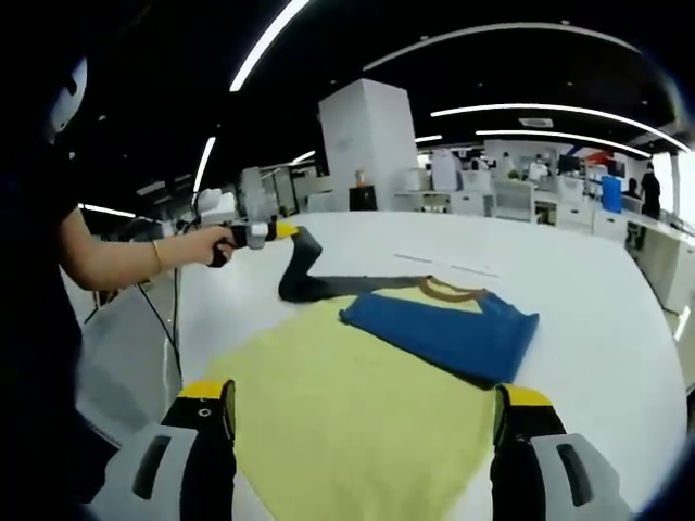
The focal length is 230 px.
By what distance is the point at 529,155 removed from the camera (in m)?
4.36

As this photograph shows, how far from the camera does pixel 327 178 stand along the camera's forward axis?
138.59 inches

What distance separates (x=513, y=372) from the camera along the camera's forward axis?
20.0cm

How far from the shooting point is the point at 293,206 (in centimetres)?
571.7

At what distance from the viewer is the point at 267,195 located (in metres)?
5.47

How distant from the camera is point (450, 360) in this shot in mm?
251

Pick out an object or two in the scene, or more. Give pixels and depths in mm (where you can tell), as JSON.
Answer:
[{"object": "thin pale strip", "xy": [417, 259], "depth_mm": 579}, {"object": "yellow garment", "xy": [358, 380], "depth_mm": 257}, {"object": "dark grey sleeve", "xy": [303, 275]}, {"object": "white table", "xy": [586, 315]}, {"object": "brown collar", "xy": [440, 288], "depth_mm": 419}]

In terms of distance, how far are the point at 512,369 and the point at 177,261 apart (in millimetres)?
478

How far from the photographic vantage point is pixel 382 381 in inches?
9.84

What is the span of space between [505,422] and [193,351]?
1.559ft

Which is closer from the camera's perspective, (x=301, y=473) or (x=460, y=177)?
(x=301, y=473)

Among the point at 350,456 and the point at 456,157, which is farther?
the point at 456,157

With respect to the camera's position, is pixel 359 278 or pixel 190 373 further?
pixel 359 278

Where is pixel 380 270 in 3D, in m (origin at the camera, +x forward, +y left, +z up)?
(0.550, -0.049, 0.021)

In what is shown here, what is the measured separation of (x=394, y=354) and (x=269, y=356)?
18.5cm

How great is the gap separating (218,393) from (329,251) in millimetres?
712

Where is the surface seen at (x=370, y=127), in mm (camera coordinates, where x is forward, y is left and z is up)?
(2570, -142, 2015)

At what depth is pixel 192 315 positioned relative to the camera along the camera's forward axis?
48.3 centimetres
